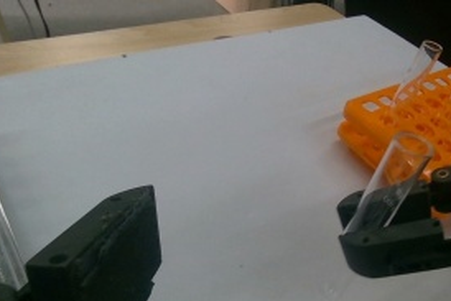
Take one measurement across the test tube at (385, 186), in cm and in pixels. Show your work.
Real size ≈ 1.4 cm
Opposite edges: (373, 179), (404, 196)
Apparent size = sqrt((404 - 373)^2 + (196 - 179)^2) = 35 px
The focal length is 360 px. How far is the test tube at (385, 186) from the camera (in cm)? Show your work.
Depth = focal length * real size / apparent size = 360 * 1.4 / 35 = 14.4 cm
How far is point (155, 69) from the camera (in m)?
0.381
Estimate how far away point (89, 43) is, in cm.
43.1
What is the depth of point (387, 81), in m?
0.449
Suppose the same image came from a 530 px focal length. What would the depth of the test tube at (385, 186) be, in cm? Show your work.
Depth = focal length * real size / apparent size = 530 * 1.4 / 35 = 21.2 cm
